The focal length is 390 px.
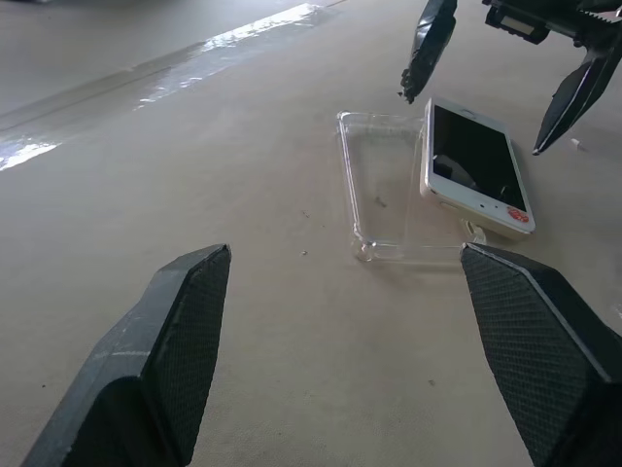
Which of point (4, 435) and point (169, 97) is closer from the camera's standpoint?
point (4, 435)

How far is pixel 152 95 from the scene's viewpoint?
0.828ft

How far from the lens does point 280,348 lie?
130 mm

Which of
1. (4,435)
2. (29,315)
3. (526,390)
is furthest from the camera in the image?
(29,315)

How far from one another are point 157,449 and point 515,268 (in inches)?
2.93

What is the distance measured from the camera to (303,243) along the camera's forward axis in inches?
6.68

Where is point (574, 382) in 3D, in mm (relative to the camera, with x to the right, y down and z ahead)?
(42, 24, 61)

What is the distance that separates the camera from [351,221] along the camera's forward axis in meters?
0.183

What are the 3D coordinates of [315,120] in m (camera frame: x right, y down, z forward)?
(0.003, -0.074, 0.249)

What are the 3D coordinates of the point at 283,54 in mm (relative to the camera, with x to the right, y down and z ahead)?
(-23, -149, 317)

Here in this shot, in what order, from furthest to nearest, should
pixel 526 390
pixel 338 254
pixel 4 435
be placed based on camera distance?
pixel 338 254 > pixel 4 435 > pixel 526 390

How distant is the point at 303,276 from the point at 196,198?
0.221 feet

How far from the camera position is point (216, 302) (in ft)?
0.301

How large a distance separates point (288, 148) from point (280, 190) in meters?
0.040

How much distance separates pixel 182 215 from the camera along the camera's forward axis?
17.4 centimetres

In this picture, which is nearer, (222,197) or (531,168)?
(222,197)

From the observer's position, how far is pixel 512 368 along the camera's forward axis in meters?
0.077

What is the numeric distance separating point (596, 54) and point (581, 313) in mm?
187

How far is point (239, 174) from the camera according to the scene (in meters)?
0.201

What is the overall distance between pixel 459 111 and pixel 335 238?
12.8 centimetres

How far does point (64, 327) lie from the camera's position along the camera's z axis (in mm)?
129

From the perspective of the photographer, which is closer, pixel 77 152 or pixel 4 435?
pixel 4 435

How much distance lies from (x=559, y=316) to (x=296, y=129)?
198mm
